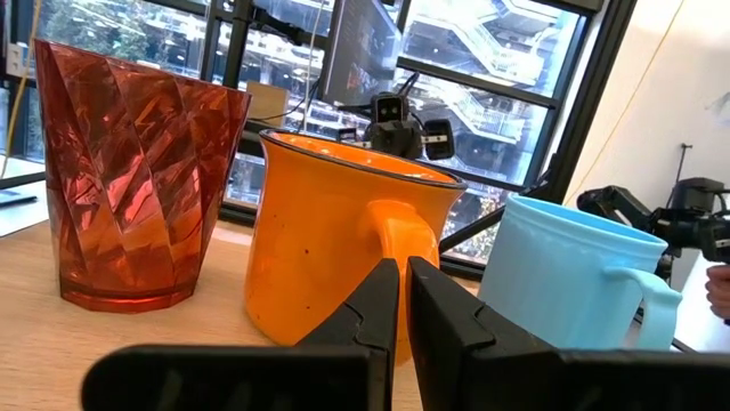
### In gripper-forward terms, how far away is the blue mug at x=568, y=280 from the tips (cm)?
6.5 centimeters

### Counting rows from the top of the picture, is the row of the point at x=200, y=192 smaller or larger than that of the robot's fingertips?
smaller

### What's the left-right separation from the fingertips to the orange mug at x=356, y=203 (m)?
0.015 meters to the left

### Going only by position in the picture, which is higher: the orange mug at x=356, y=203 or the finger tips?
the orange mug at x=356, y=203

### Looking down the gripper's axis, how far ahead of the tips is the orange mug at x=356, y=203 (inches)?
1.7 inches

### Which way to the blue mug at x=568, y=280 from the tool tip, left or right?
right

